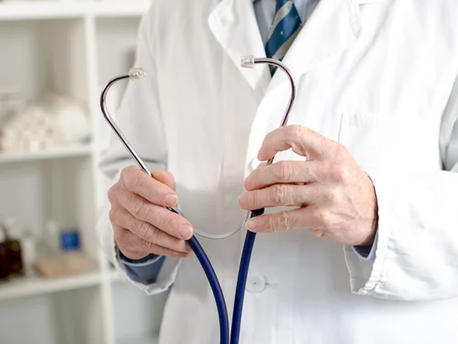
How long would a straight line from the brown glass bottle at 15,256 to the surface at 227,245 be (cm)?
108.0 cm
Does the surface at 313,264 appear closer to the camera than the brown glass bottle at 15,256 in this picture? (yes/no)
Yes
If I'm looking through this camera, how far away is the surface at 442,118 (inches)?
56.7 in
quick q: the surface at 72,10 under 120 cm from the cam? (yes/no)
No
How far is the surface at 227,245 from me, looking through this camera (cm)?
148.8 cm
